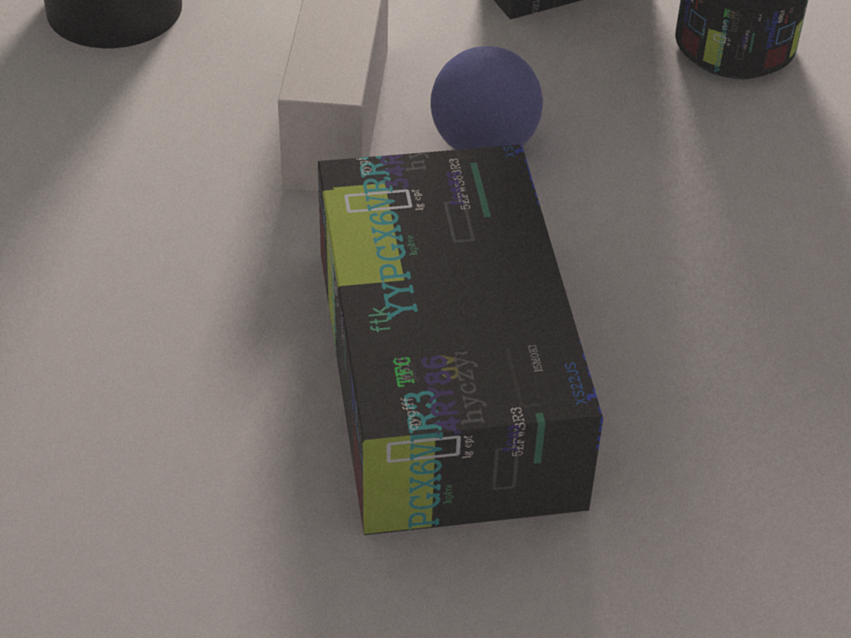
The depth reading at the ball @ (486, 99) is 31.1 inches.
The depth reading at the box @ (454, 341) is 25.9 inches.
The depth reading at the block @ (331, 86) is 30.6 inches.
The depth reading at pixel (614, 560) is 25.9 inches.
